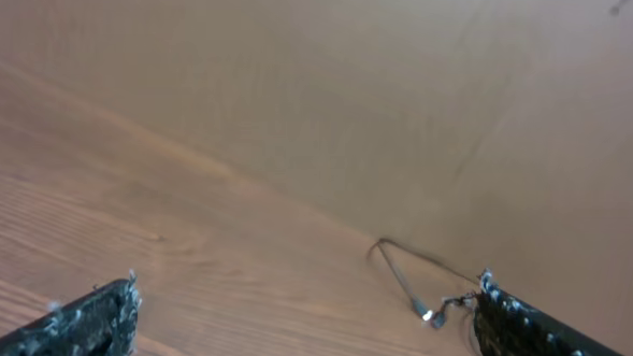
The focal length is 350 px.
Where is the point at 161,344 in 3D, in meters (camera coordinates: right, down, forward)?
(-0.127, 0.137, 0.282)

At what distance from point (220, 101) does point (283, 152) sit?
13.7 cm

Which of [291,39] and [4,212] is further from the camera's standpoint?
[291,39]

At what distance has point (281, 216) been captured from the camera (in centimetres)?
56.6

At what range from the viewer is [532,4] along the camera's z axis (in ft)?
1.78

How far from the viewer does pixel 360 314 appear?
44.6cm

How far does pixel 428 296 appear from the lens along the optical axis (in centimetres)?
57.4

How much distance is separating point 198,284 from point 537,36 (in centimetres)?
61.6

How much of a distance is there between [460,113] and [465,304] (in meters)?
0.33

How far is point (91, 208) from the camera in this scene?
0.37 meters

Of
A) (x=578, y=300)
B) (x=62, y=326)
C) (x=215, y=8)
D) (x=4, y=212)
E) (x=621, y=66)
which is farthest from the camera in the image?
(x=578, y=300)

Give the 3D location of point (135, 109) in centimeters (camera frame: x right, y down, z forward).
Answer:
(-31.1, -11.8, 59.4)

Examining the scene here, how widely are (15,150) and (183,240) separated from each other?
21.9cm

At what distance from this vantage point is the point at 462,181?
0.65 meters

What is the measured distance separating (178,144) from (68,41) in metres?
0.24

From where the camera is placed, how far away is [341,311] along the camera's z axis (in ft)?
1.42

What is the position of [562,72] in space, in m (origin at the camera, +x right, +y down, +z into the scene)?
(0.407, -0.174, 0.579)

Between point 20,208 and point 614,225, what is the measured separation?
0.94 metres

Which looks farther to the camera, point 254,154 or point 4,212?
point 254,154

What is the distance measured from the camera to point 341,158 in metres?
0.63

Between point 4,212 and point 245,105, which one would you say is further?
point 245,105

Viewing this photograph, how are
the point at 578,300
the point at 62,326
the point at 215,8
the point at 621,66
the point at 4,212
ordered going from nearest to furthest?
the point at 62,326 < the point at 4,212 < the point at 215,8 < the point at 621,66 < the point at 578,300

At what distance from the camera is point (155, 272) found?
13.44 inches
